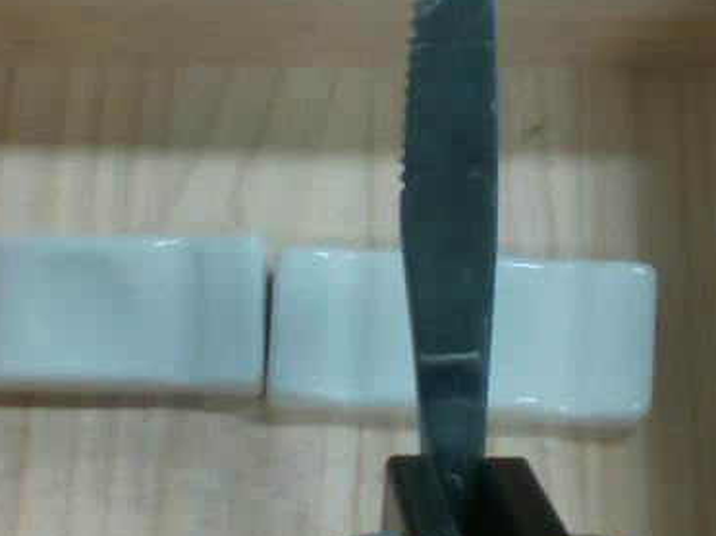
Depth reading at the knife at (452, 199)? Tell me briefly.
Estimated at 6.9 inches.
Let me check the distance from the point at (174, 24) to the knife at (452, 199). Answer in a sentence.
It comes to 8.0 inches.
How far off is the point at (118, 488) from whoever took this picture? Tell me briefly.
About 13.2 inches from the camera.
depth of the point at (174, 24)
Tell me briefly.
14.0 inches.
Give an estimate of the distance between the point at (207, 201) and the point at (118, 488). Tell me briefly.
Approximately 3.7 inches.
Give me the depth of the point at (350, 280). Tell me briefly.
About 13.1 inches from the camera.
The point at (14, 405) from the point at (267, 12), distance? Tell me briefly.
About 5.5 inches.
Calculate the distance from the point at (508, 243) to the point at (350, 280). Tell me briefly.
About 2.2 inches apart.
